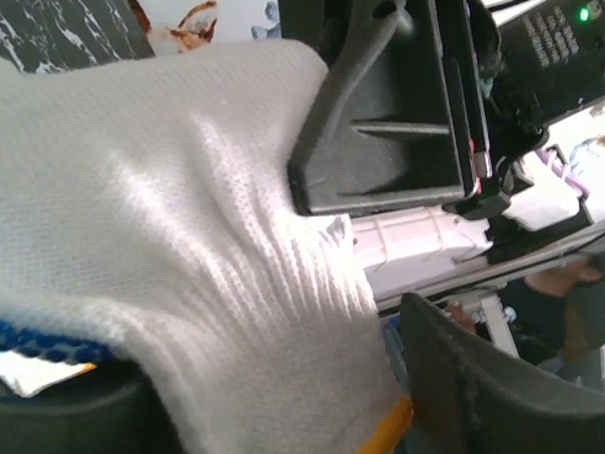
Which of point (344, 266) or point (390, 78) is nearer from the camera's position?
point (344, 266)

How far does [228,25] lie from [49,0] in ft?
0.902

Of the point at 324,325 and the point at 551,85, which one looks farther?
the point at 551,85

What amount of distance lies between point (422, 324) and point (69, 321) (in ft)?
0.240

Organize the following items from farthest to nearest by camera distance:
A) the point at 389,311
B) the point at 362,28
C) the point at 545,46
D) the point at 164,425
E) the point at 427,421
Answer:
1. the point at 389,311
2. the point at 545,46
3. the point at 362,28
4. the point at 427,421
5. the point at 164,425

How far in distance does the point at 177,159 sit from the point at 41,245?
0.030 m

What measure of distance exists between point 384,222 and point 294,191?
0.386 meters

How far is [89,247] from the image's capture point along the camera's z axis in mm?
88

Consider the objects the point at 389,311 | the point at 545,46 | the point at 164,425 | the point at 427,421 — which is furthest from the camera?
the point at 389,311

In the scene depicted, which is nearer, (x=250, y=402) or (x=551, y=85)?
(x=250, y=402)

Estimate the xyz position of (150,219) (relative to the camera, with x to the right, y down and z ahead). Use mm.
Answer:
(-28, -1, 92)

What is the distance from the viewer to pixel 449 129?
163 millimetres

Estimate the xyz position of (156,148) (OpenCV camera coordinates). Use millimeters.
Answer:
(-29, -16, 97)

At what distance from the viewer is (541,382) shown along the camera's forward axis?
76mm

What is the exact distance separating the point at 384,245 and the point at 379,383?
37.6cm

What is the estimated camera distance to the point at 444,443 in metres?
0.084

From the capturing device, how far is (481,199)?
0.295 meters

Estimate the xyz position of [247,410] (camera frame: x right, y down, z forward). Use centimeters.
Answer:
(-1.0, 3.5, 9.1)

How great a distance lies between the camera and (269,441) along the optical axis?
3.59 inches

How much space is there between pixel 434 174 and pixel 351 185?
5.1cm

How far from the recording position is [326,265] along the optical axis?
0.111 meters

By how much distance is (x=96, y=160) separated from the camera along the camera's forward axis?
91 millimetres

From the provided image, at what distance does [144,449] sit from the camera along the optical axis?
6.8 cm
